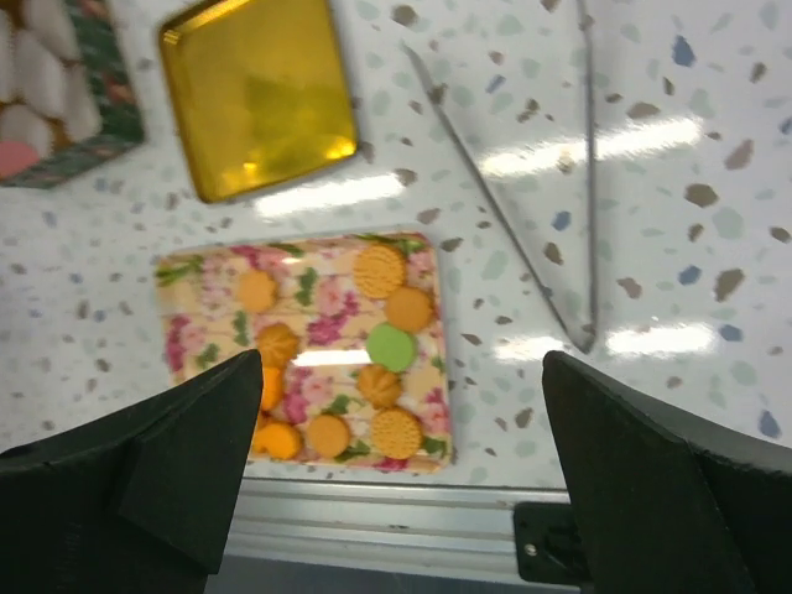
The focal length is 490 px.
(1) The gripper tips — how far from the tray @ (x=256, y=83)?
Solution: It's 38.7 centimeters.
